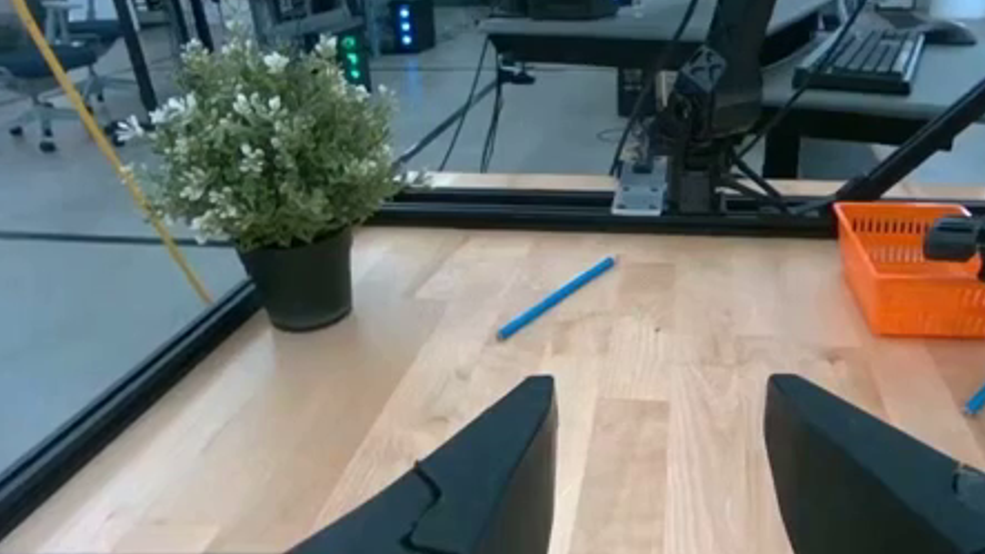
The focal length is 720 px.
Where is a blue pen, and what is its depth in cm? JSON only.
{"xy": [588, 277], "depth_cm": 64.0}
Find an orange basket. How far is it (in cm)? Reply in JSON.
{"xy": [923, 299], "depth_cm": 52.4}
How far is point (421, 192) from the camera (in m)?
0.818
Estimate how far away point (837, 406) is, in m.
0.092
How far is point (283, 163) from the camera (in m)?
0.466
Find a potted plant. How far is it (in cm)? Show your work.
Position in the image: (267, 176)
Endpoints: (213, 237), (356, 87)
Size in pixels = √((356 − 213)² + (237 − 87)²) = 207 px
Real size ≈ 14.0 cm
Distance from the camera = focal length × real size / size in pixels = 720 × 14.0 / 207 = 48.7 cm
